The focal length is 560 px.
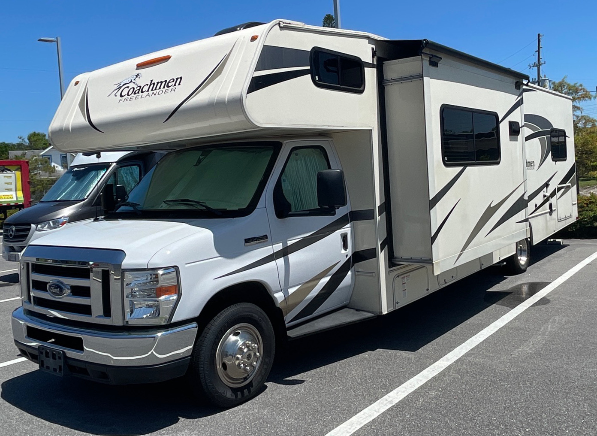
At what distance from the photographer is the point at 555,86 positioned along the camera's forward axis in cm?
3850

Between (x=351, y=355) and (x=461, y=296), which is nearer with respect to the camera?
(x=351, y=355)

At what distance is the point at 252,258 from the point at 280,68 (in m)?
1.61

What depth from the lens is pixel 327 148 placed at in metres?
5.68

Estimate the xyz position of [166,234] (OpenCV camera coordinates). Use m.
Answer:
(-1.03, 0.13, 4.40)

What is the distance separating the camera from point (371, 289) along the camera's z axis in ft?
18.9

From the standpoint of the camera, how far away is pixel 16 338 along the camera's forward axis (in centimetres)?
473

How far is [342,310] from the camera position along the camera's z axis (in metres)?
5.80

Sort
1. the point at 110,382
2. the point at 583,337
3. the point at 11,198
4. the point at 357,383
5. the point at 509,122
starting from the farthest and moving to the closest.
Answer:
the point at 11,198 → the point at 509,122 → the point at 583,337 → the point at 357,383 → the point at 110,382

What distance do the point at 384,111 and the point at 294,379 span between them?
2.83 metres

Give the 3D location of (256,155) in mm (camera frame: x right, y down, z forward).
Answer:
(-384, -573, 5180)

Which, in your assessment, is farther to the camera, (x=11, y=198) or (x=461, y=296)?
(x=11, y=198)

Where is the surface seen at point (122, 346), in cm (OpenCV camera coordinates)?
(-126, 92, 402)

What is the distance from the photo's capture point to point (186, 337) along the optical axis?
4.20m

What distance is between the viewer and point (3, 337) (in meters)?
6.88

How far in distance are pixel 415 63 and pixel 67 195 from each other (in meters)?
7.69

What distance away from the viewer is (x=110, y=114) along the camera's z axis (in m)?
5.33

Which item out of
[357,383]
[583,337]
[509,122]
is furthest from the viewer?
[509,122]

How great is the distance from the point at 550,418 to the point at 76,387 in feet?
13.3

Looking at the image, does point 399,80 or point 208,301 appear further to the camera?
point 399,80

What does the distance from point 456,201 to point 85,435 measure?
4.30 meters

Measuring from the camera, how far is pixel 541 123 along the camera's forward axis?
30.7 ft

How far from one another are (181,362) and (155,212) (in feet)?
5.08
